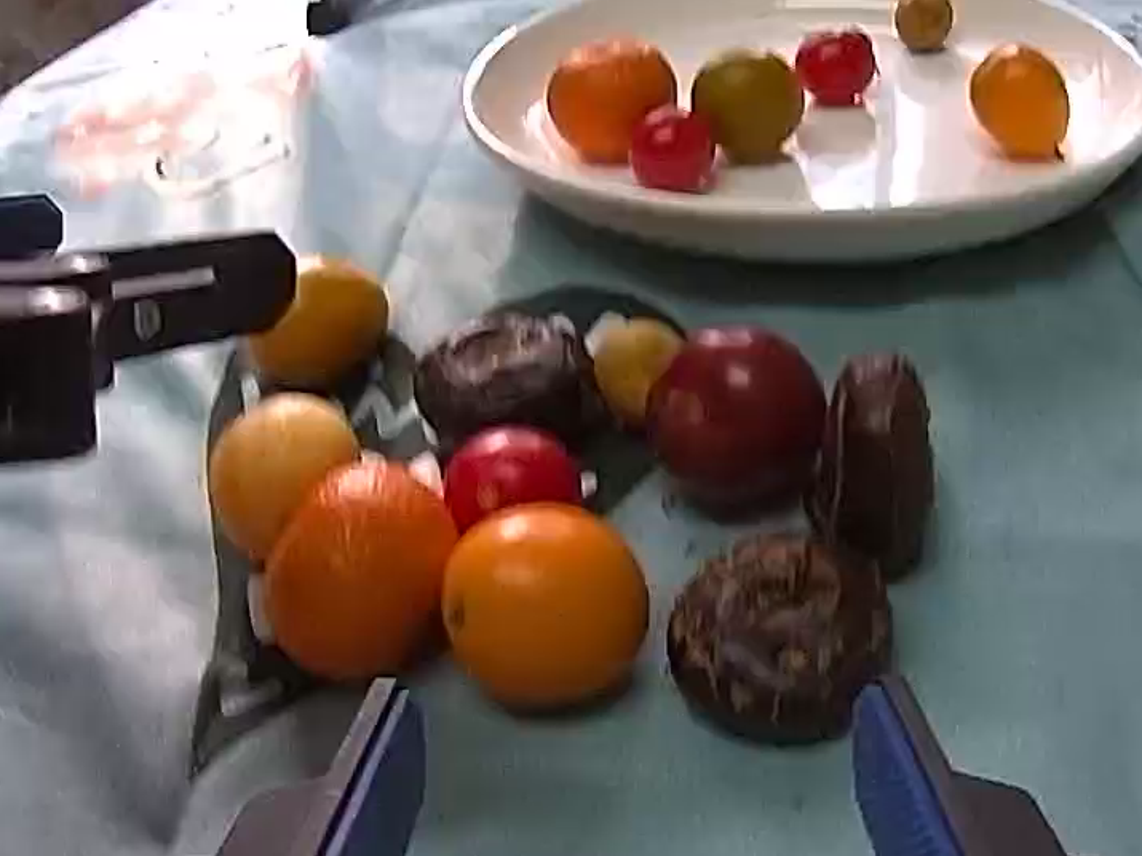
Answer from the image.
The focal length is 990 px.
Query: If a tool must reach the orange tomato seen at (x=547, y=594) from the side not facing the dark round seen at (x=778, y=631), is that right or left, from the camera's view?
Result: left
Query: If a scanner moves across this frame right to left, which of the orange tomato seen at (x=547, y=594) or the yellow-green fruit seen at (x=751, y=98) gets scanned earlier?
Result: the yellow-green fruit
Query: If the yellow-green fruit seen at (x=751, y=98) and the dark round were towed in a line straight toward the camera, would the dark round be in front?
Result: yes
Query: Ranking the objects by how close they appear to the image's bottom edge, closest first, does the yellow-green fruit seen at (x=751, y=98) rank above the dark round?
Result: no
